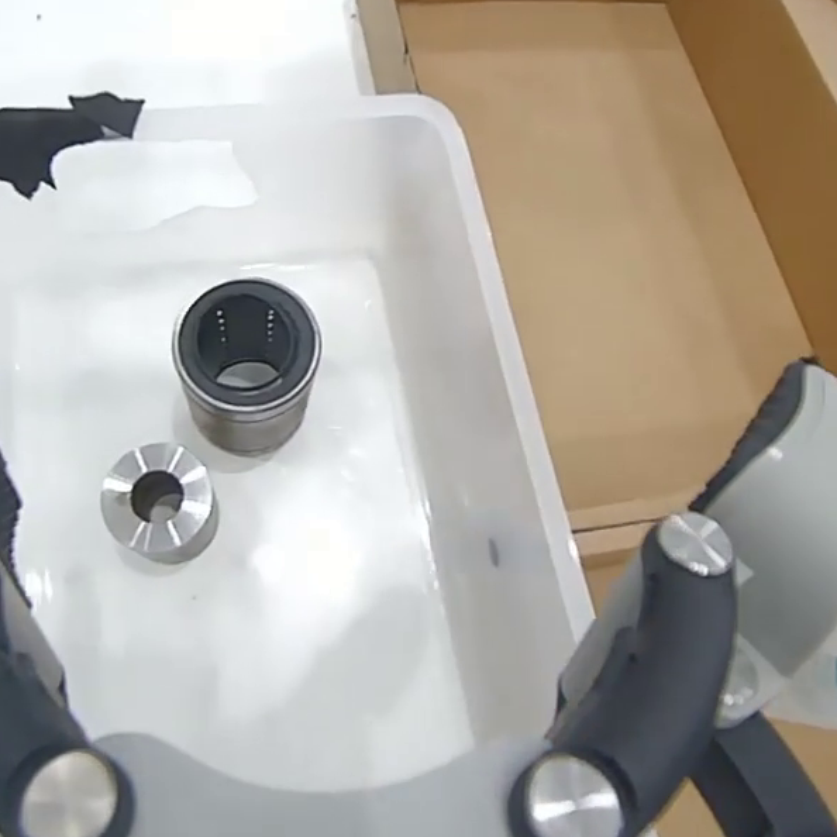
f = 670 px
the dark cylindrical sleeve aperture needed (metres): 0.047
